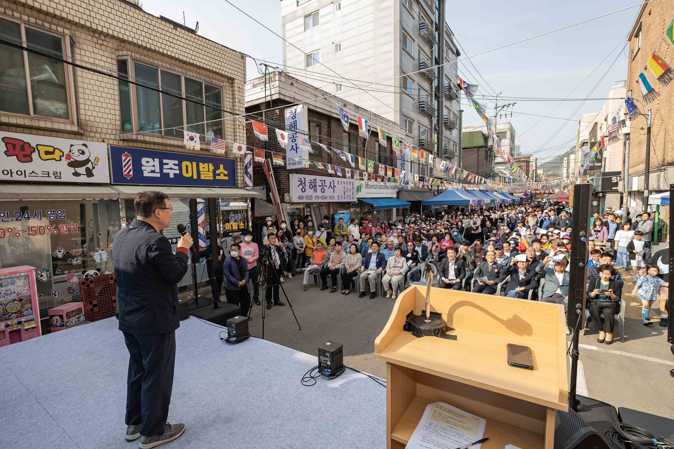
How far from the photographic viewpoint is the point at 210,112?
11115 millimetres

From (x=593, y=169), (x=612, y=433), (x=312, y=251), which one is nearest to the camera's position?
(x=612, y=433)

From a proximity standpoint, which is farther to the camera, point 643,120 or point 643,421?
point 643,120

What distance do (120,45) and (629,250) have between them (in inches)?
656

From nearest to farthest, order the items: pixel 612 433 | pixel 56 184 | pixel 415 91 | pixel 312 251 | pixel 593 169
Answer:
pixel 612 433, pixel 56 184, pixel 312 251, pixel 415 91, pixel 593 169

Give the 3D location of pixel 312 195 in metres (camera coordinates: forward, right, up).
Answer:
(15.16, -1.15, 1.33)

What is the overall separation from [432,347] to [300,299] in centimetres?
731

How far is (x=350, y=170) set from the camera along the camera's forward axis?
18.2 meters

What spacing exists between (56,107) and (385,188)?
16834mm

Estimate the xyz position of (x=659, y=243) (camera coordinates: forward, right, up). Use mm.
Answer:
(10861, 10564, -630)

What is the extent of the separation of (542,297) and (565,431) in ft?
18.8

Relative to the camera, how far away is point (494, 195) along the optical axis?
109 feet

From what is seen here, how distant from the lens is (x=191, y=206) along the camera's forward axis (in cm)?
747

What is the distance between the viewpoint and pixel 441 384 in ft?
7.66

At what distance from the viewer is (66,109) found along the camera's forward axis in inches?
299

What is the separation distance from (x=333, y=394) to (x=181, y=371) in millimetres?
2119

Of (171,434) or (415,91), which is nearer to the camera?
(171,434)

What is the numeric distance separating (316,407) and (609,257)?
698 centimetres

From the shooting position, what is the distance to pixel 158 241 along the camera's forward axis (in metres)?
2.71

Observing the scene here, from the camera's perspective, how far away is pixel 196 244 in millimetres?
7486

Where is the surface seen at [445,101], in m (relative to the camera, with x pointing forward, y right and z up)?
(33.43, 11.01, 12.46)

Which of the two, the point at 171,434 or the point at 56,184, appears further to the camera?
the point at 56,184

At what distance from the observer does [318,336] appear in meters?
6.53
